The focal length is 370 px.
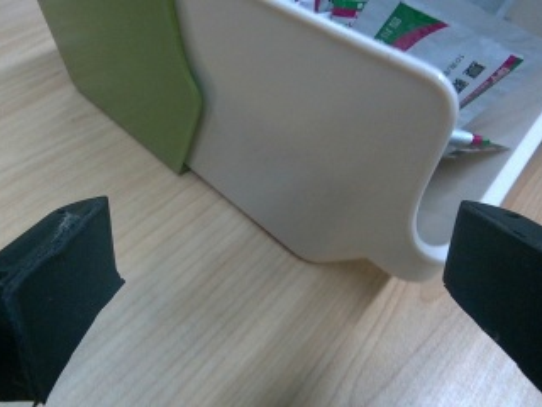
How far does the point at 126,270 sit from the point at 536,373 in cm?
15.4

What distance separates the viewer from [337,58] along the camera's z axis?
0.092 metres

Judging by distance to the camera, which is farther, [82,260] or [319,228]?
[319,228]

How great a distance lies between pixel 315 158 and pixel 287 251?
69 mm

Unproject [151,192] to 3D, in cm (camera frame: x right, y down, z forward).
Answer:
(-6.6, -0.6, 19.7)

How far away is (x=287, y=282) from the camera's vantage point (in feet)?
0.560

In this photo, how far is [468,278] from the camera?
0.267 ft

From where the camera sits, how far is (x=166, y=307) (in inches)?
6.30

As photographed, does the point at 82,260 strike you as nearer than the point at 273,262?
Yes

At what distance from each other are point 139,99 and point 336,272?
128mm

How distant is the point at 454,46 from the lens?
0.164 metres

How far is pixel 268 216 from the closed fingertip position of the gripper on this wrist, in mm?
58

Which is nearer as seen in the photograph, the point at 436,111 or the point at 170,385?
the point at 436,111

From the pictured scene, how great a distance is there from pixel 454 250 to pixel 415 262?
3.7 centimetres

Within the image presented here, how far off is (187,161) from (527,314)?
16.4 cm

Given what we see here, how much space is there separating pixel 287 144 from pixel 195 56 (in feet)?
0.153

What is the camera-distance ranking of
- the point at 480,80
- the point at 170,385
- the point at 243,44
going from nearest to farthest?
1. the point at 243,44
2. the point at 170,385
3. the point at 480,80

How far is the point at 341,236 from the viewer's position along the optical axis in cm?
14.0

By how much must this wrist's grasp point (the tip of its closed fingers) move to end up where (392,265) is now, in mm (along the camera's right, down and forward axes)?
(40, 14, 15)

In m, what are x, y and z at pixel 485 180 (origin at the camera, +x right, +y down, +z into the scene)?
(0.080, -0.009, 0.143)

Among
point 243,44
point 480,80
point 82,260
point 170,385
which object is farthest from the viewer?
point 480,80

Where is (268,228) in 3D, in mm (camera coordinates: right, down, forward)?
(-2, 12, 180)

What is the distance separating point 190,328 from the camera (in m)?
0.155

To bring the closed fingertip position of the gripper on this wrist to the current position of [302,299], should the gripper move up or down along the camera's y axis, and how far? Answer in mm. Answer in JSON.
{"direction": "down", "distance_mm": 35}

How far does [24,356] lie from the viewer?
2.31 inches

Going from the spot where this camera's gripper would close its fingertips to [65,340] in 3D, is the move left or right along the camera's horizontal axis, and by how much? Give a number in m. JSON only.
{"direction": "left", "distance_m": 0.043}

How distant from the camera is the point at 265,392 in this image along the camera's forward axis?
0.468 ft
